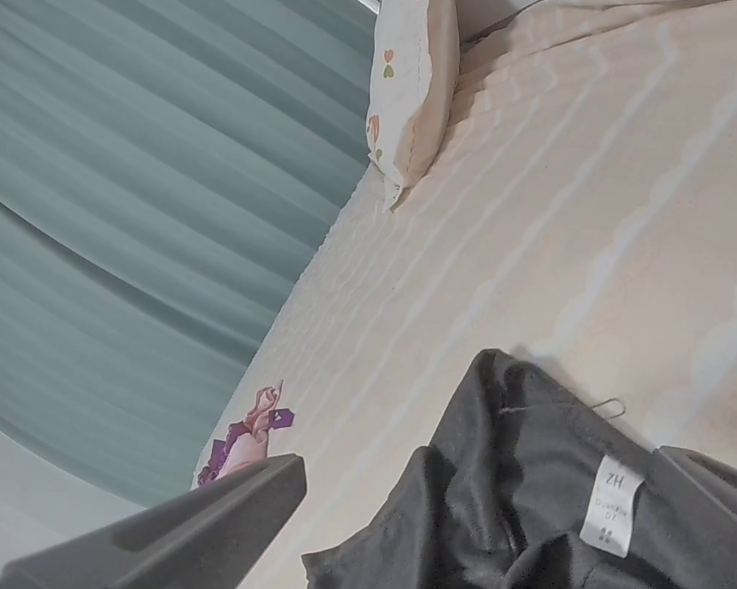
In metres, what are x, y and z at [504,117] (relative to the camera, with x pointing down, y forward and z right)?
(-0.197, 0.375, 0.143)

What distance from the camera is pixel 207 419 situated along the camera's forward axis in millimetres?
2050

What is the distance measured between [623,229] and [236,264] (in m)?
1.718

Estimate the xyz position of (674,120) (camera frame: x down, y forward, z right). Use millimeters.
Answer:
(-97, 152, 164)

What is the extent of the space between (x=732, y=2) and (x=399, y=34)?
45.5 centimetres

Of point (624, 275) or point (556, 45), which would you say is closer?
point (624, 275)

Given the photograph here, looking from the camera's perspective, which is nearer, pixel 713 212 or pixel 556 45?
pixel 713 212

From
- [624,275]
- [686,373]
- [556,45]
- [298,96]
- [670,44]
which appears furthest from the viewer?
[298,96]

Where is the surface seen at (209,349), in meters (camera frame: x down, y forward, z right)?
(0.266, 1.845, -0.773)

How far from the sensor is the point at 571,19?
317mm

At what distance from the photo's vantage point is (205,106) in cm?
140.8

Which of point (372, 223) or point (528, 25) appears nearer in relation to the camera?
point (528, 25)

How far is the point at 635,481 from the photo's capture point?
102 mm

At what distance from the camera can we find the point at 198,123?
1.437 metres

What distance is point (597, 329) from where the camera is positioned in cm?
15.4

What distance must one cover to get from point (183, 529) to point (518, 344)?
0.598 ft

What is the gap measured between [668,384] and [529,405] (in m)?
0.067

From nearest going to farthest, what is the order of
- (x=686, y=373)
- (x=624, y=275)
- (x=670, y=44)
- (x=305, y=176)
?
(x=686, y=373) < (x=624, y=275) < (x=670, y=44) < (x=305, y=176)

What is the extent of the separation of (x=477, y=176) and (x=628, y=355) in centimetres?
27.6

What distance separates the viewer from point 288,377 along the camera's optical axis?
0.725 meters

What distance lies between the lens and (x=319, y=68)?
1363 millimetres

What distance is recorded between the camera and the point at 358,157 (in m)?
1.528

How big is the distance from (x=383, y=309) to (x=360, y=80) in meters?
1.280
